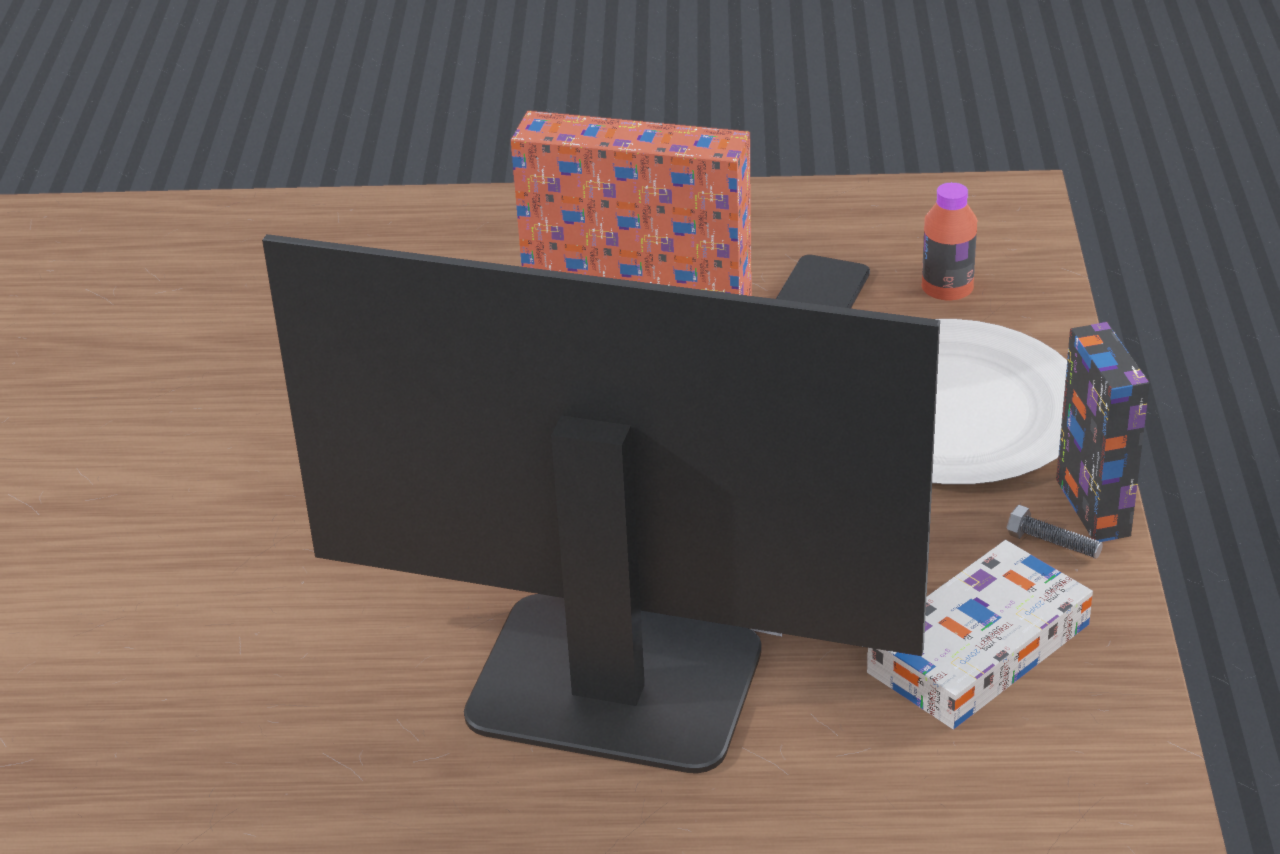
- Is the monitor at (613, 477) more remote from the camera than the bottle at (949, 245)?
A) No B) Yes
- A
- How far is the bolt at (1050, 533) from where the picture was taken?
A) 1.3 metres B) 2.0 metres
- B
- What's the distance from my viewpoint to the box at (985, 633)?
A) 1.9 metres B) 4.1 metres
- A
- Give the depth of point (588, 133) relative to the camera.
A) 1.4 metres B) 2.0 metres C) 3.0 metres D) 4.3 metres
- B
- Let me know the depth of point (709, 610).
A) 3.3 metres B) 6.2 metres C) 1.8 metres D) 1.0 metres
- C
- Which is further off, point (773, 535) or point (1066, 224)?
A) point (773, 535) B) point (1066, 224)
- B
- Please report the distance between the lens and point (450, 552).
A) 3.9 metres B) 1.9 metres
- B
